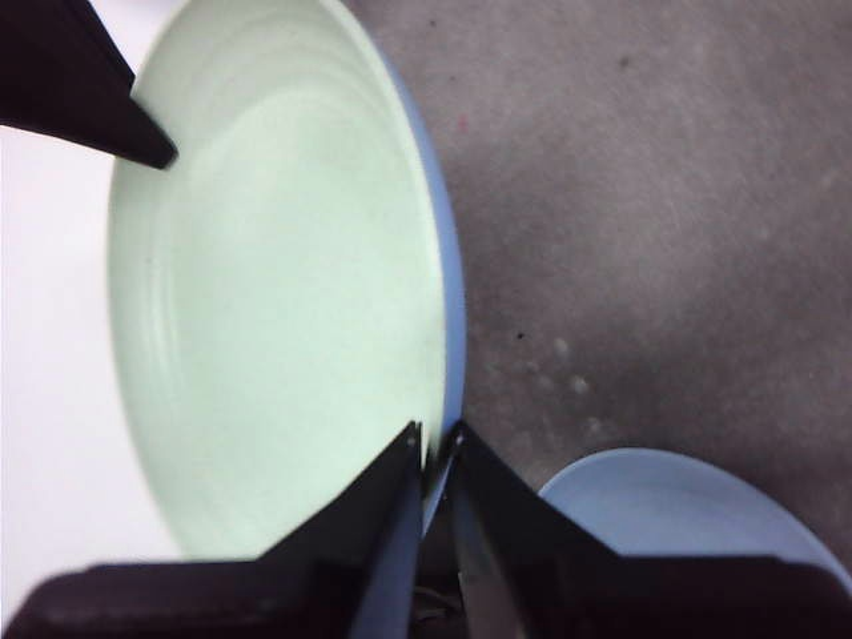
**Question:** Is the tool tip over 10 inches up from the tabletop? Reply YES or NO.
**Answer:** NO

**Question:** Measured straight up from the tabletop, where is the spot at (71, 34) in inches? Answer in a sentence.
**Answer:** The spot at (71, 34) is 10.0 inches above the tabletop.

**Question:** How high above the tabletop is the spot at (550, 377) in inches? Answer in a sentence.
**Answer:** The spot at (550, 377) is 0.0 inches above the tabletop.

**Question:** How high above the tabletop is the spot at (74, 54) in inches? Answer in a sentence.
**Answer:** The spot at (74, 54) is 9.9 inches above the tabletop.

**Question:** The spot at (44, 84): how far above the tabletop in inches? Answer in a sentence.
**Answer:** Measured up from the tabletop, the spot at (44, 84) is at 10.2 inches.

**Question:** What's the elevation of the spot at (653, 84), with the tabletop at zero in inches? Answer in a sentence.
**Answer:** Measured up from the tabletop, the spot at (653, 84) is at 0.0 inches.

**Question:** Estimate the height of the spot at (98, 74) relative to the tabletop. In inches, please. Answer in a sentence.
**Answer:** The spot at (98, 74) is 9.7 inches above the tabletop.

